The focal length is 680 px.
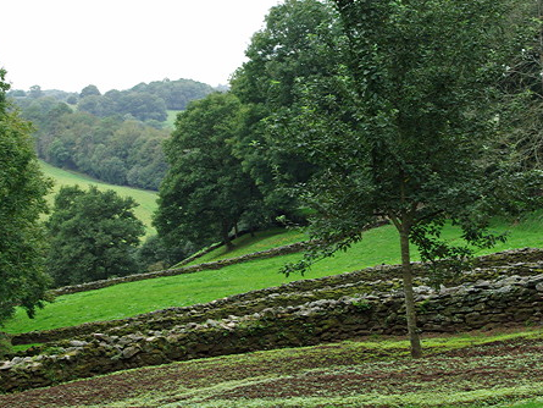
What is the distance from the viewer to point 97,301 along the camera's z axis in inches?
1438

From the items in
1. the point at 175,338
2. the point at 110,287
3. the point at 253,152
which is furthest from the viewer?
the point at 253,152

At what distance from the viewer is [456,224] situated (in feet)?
50.5

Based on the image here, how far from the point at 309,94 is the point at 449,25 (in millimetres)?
3376

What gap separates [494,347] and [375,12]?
25.1 feet

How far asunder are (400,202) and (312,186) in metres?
2.02

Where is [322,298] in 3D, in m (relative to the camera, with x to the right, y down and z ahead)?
(1.67, 3.12, 22.74)

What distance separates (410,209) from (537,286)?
5145 millimetres

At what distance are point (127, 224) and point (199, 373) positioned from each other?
49.1 metres

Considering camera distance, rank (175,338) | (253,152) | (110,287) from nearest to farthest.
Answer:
(175,338), (110,287), (253,152)

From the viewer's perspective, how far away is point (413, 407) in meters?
9.98

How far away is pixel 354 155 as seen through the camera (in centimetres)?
1520

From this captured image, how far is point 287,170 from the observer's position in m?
54.1

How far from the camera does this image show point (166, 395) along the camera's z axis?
44.5 ft

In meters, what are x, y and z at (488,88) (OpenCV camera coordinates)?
(4.80, -2.57, 15.51)

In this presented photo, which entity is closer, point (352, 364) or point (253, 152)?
point (352, 364)

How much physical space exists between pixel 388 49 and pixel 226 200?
1759 inches

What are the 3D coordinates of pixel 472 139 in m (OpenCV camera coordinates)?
(4.40, -1.42, 15.35)

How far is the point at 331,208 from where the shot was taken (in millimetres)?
15632

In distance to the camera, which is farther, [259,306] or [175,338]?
[259,306]

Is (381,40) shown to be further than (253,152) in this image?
No

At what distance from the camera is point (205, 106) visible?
65248mm

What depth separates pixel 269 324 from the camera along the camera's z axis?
20.0 meters
